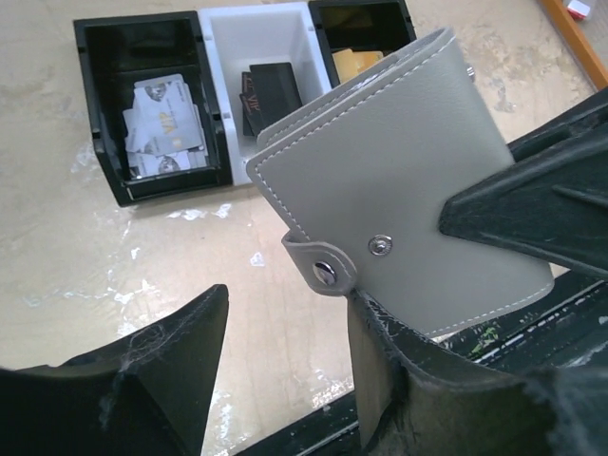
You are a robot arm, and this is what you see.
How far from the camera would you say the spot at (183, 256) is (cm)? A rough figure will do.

approximately 41 cm

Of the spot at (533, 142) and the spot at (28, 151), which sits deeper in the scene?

the spot at (28, 151)

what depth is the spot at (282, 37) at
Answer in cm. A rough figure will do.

approximately 44 cm

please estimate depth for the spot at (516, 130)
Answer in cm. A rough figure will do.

approximately 53 cm

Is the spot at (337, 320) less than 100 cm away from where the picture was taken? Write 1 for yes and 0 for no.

1

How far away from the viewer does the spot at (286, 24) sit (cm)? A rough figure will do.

approximately 42 cm

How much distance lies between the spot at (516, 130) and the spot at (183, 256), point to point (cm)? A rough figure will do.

approximately 49 cm

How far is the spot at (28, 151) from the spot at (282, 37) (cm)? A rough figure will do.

approximately 31 cm

